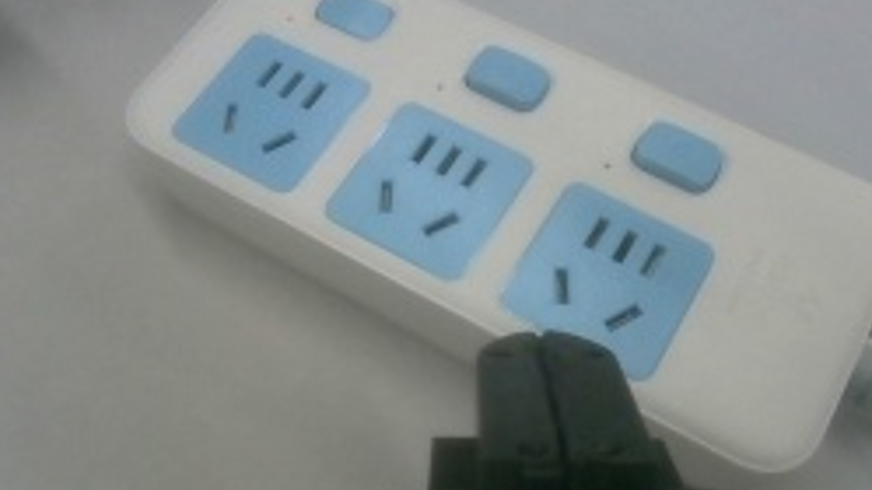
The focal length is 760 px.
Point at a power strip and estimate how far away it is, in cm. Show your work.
Position in the image: (495, 187)
Edges: (176, 53), (859, 353)
Size in pixels = √((859 - 176)² + (353 - 53)²) = 746 px
Actual size ≈ 16.4 cm
Depth = focal length · actual size / size in pixels = 760 · 16.4 / 746 = 16.7 cm
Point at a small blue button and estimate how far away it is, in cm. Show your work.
Position in the image: (677, 155)
Edges: (642, 139), (717, 176)
Size in pixels = √((717 - 642)² + (176 - 139)²) = 84 px
Actual size ≈ 1.8 cm
Depth = focal length · actual size / size in pixels = 760 · 1.8 / 84 = 16.3 cm
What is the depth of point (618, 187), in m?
0.163
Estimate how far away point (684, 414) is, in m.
0.145
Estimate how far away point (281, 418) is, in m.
0.176
